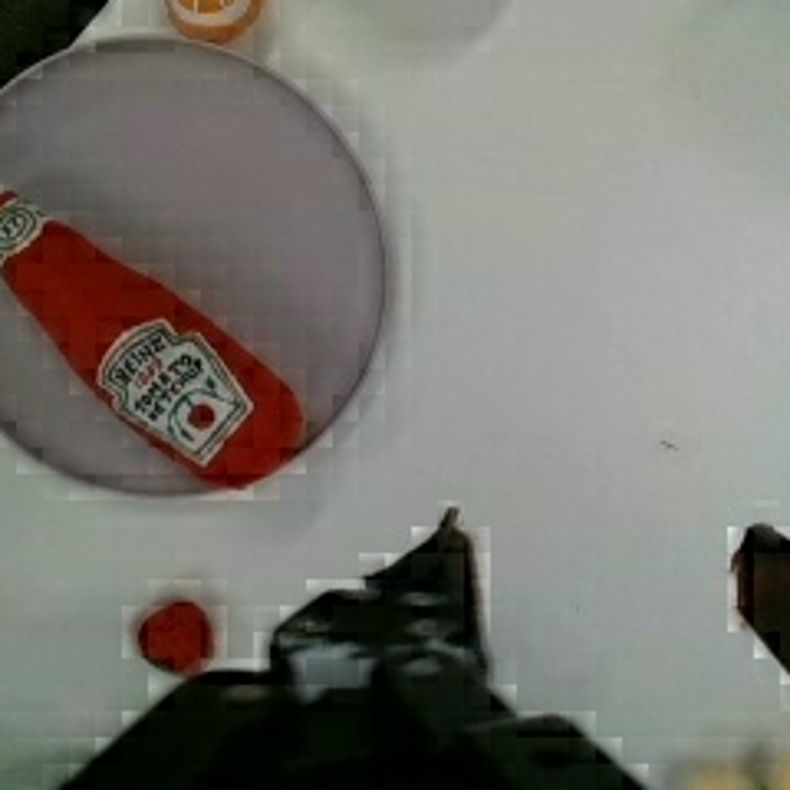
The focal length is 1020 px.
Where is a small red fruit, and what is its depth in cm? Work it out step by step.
Pixel: (176, 633)
Opposite edges: (136, 636), (212, 636)
Size in pixels = 212 - 136 = 76 px
Actual size ≈ 4.2 cm
Depth = focal length * actual size / size in pixels = 1020 * 4.2 / 76 = 56.4 cm
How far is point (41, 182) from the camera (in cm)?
54.0
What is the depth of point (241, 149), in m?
0.556
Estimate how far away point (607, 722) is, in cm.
57.4
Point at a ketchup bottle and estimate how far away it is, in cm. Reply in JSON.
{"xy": [136, 360], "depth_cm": 50.9}
